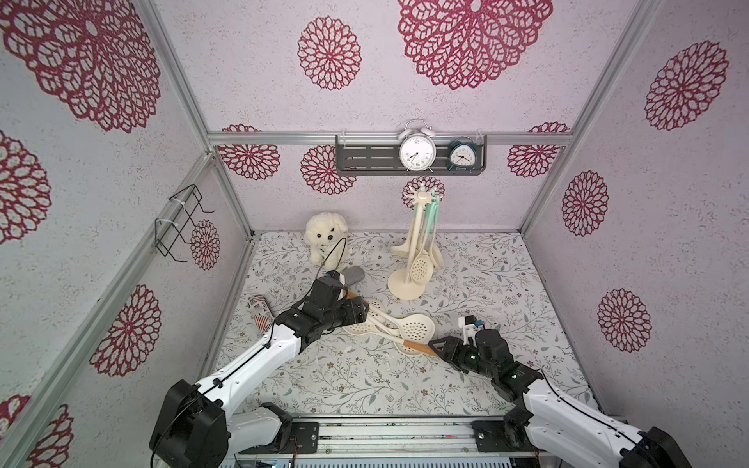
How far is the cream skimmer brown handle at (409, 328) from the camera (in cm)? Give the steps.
Edges: (409, 312), (409, 343)
True size ~ 9.6 cm
Size in pixels = 343 - 312 = 31 px
Focal length ~ 290 px
Distance = focal length * true size / size in pixels = 290 * 9.6 / 31 = 89.8 cm
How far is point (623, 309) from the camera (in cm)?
79.5
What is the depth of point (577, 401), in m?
0.53
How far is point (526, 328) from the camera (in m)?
0.96
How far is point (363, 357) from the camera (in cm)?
89.5
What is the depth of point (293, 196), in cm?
114.6
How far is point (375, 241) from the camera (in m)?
1.21
